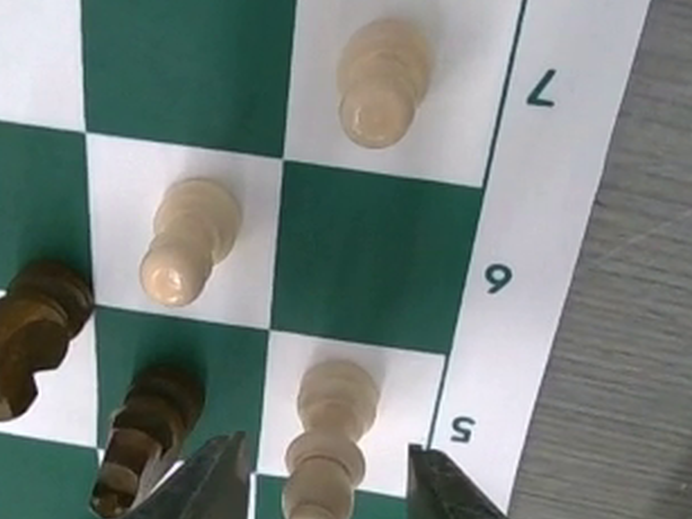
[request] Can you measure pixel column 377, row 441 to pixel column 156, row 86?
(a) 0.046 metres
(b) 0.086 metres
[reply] b
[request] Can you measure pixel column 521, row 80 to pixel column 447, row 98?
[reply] 0.013 metres
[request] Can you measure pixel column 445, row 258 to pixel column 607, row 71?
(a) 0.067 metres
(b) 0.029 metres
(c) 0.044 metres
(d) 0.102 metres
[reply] c
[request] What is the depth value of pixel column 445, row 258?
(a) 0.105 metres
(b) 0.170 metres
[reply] b
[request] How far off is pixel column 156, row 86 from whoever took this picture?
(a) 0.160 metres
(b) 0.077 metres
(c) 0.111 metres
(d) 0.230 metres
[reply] a
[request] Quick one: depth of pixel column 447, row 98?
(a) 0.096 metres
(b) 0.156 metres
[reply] b
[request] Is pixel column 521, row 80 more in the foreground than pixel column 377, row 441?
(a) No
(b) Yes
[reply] b
